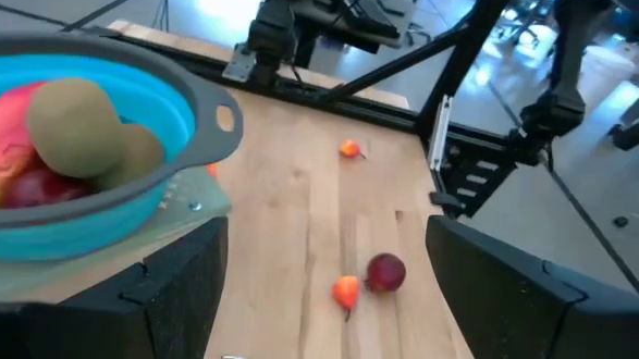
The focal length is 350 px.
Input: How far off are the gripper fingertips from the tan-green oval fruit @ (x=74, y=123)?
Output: 15.9cm
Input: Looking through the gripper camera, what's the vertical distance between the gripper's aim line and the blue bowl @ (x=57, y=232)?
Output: down: 4.2cm
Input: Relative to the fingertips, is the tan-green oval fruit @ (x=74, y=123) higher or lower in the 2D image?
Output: higher
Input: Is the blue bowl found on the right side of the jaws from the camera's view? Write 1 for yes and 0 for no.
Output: 0
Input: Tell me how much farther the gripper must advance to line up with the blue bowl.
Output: 6.8cm
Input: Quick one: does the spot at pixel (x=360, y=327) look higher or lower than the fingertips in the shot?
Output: lower
